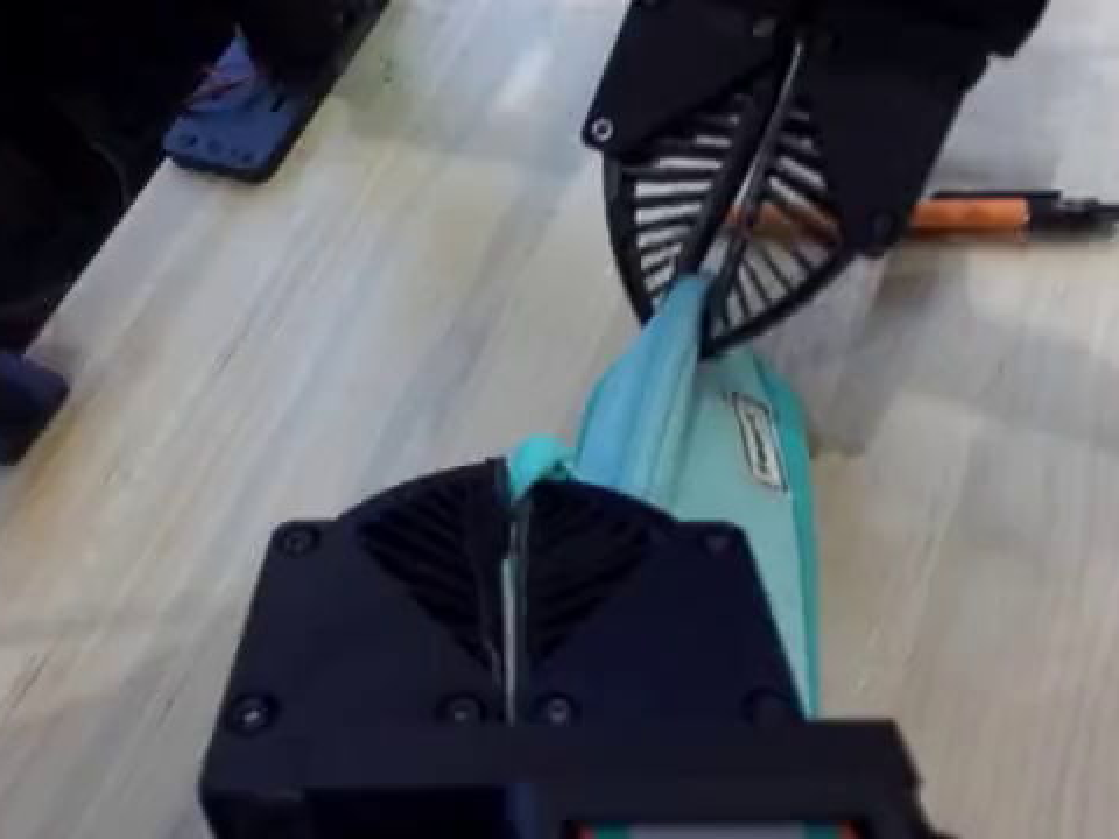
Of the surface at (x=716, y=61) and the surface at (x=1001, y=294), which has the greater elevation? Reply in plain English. The surface at (x=716, y=61) is higher.
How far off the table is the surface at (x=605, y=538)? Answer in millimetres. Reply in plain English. It's 179 mm up.
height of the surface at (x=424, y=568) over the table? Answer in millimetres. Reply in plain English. Its height is 187 mm.
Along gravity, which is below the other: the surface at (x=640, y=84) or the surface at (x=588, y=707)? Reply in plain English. It's the surface at (x=640, y=84).
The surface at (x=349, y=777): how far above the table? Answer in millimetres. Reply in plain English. It's 213 mm up.
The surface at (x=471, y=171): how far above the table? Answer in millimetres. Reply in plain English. It's 0 mm up.
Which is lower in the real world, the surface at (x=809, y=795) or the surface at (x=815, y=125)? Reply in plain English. It's the surface at (x=815, y=125).
